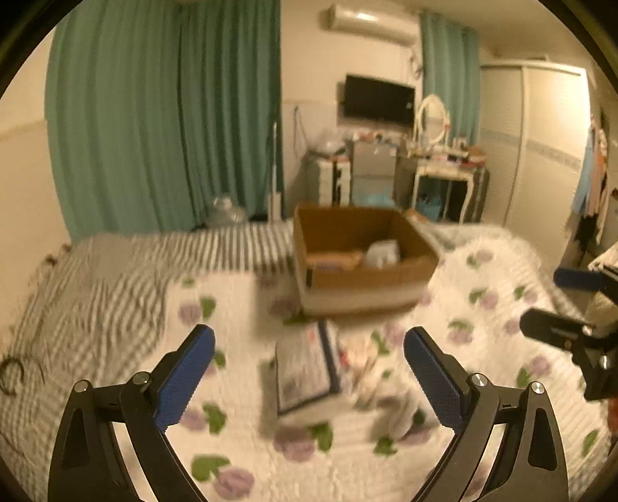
* **the wall TV at (378,102) depth (metres):** 1.83
* **closer to camera (the striped sheet at (125,280) vs the flat packet at (305,369)):** flat packet
* **Distance (the wall TV at (378,102), the striped sheet at (125,280)) (metres):** 2.26
* **the point at (240,68) camera depth (metres):** 1.59
* **the point at (227,76) z distance from camera (metres):** 1.62
* **farther from lens, the point at (293,367) or the point at (271,291):** point at (271,291)
